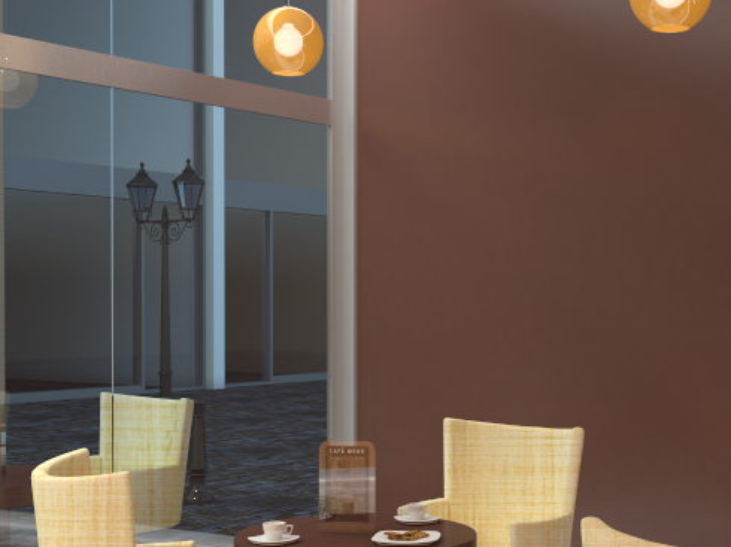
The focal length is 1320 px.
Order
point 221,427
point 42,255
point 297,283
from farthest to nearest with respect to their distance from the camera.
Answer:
point 297,283 → point 221,427 → point 42,255

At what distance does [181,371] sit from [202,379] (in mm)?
147

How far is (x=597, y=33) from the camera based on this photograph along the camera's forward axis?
656 centimetres

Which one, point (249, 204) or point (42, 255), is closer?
point (42, 255)

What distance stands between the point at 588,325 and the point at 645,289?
37 cm

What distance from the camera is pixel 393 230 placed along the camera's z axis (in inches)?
289

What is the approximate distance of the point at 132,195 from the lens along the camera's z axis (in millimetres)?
6344

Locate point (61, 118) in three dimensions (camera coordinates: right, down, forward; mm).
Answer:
(-1324, -679, 6043)

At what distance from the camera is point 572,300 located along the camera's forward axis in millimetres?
6620

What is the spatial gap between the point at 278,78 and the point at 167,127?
85 cm

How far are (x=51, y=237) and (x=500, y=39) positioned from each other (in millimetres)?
2514

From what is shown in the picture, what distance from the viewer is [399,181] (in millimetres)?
7332

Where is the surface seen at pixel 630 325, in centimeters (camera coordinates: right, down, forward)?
(130, 25, 640)

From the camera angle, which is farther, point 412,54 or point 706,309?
point 412,54

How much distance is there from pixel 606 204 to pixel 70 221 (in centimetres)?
253

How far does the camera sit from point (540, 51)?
6772mm

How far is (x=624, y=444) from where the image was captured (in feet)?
21.0

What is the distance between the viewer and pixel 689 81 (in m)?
6.21

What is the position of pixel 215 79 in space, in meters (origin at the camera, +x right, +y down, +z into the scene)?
(-0.74, -0.96, 6.77)

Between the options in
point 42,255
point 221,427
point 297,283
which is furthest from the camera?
point 297,283

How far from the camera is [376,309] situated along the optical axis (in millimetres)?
7411

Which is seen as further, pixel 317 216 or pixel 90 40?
pixel 317 216

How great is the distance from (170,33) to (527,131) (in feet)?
5.99
